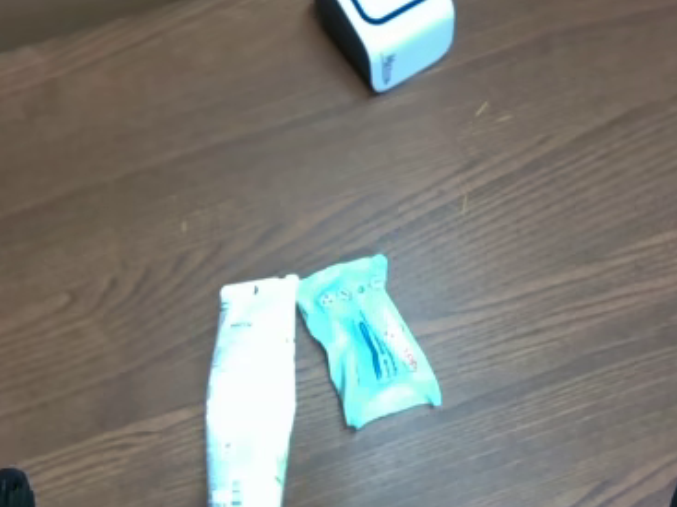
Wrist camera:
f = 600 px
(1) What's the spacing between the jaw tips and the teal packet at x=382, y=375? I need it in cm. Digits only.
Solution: 36.1
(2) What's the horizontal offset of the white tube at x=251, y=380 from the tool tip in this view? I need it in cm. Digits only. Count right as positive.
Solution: -6.7
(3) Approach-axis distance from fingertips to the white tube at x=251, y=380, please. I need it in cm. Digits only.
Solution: 30.2
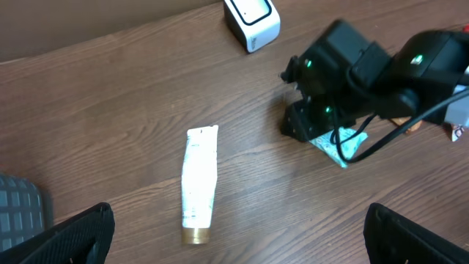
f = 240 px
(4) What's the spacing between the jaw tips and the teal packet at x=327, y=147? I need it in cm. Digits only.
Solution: 42.5
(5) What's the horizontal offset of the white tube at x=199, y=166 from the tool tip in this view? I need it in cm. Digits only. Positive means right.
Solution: -6.7
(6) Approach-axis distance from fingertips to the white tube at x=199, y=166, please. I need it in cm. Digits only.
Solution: 30.3
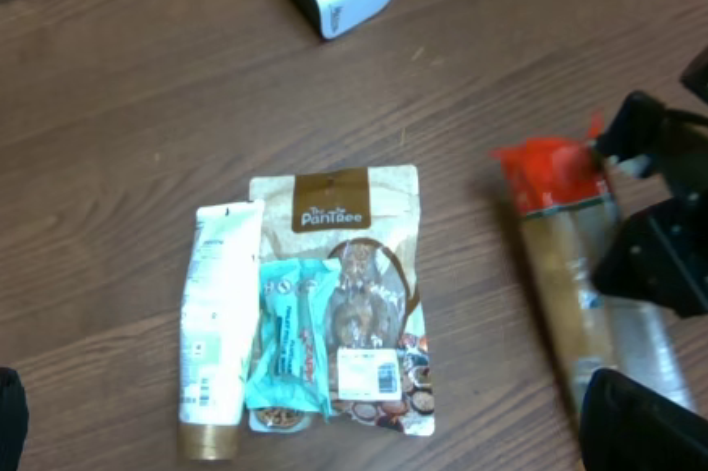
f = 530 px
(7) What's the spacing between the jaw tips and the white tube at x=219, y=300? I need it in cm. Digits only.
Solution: 35.9
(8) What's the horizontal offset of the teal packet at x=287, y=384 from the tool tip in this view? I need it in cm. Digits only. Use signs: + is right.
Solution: -0.6
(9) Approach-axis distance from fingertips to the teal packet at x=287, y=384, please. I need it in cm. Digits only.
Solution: 24.7
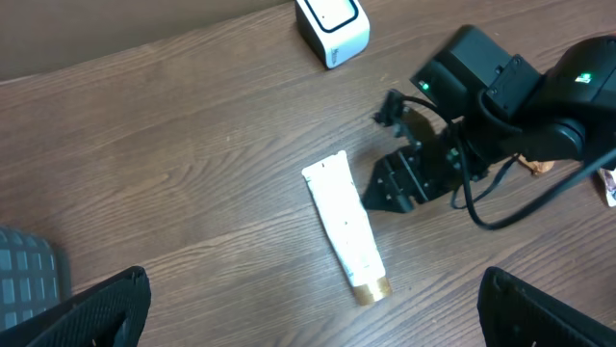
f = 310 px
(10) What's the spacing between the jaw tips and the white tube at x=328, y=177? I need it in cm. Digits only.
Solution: 38.8
